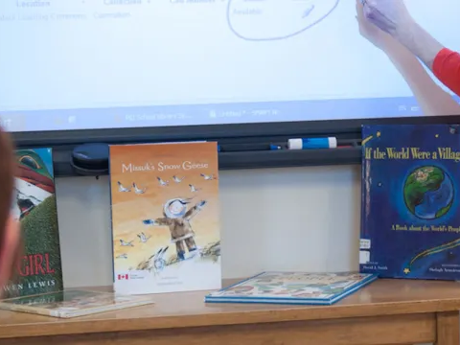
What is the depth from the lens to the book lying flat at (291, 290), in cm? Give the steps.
Opposite edges: (205, 301), (378, 276)
True size parallel to the image plane ≈ 37.8 cm
Size in pixels = √((378 - 205)² + (301 - 276)²) = 175 px
Focal length ≈ 1010 px
Depth = focal length · true size / size in pixels = 1010 · 37.8 / 175 = 218.2 cm
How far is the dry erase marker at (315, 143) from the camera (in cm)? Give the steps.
Opposite edges: (287, 144), (337, 142)
True size parallel to the image plane ≈ 11.8 cm
Size in pixels = √((337 - 287)² + (144 - 142)²) = 50 px
Depth = focal length · true size / size in pixels = 1010 · 11.8 / 50 = 238.4 cm
